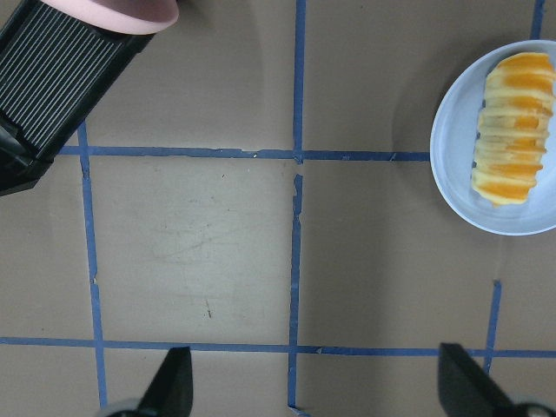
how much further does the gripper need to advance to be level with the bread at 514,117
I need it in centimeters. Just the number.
24.5

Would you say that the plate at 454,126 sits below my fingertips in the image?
no

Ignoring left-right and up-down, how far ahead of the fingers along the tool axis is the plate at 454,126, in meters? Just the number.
0.285

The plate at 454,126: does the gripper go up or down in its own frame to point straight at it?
up

